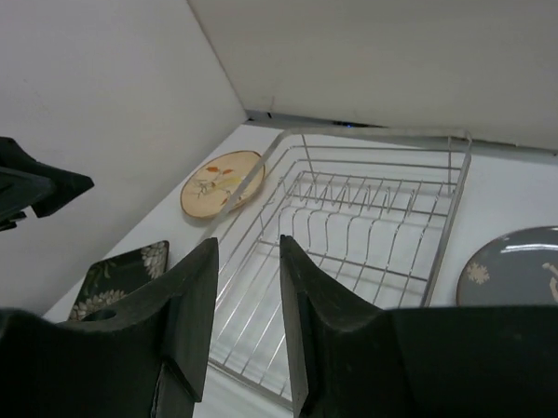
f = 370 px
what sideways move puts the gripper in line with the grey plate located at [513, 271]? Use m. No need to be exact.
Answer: Maybe 0.30 m to the right.
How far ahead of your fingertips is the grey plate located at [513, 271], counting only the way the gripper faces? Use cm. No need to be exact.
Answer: About 12 cm along the axis.
